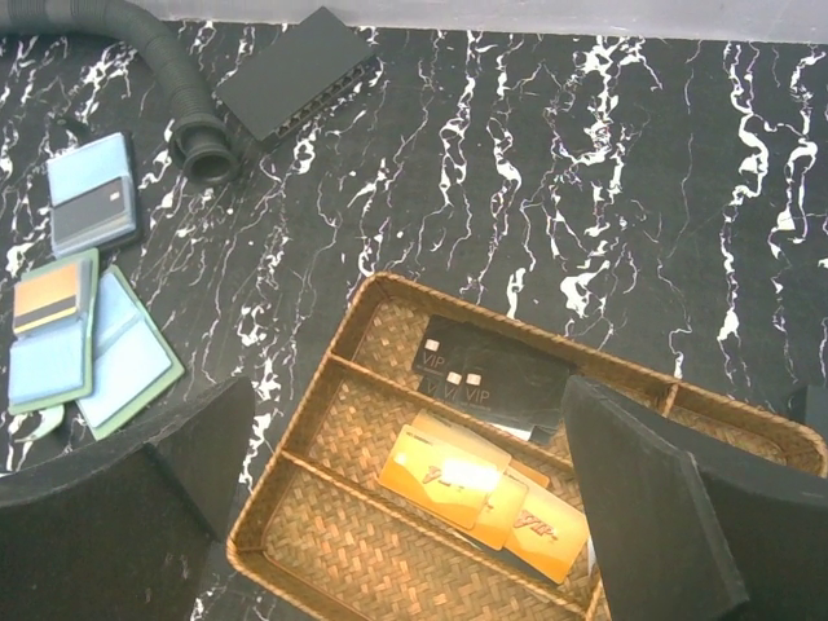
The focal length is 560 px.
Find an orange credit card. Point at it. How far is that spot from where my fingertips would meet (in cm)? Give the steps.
Where the fingertips would meet: pixel (385, 382), depth ≈ 14.9 cm
Orange credit card: pixel (435, 472), depth ≈ 45.7 cm
Forward = object depth - fingertip depth = 45.7 - 14.9 = 30.8 cm
Right of the fingertips ≈ 2.4 cm
Down from the fingertips ≈ 11.0 cm
Distance = √(forward² + right² + down²) = √(30.8² + 2.4² + 11.0²) = 32.8 cm
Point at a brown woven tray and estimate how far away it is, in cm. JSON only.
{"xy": [335, 544], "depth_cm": 45.6}
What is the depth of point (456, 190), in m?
0.551
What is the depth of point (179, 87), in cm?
60.7
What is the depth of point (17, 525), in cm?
6.1
